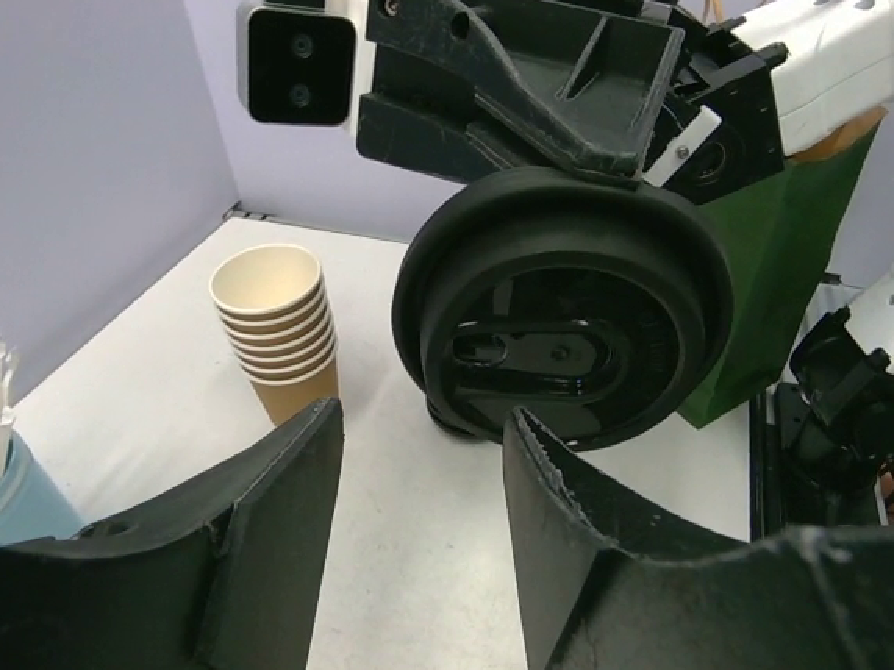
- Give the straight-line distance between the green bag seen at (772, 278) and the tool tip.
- Around 39.6 cm to the green bag seen at (772, 278).
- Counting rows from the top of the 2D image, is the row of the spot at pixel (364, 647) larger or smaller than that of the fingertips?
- The row number is larger for the spot at pixel (364, 647).
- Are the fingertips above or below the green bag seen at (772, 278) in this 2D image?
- The fingertips appear below the green bag seen at (772, 278) in the 2D image.
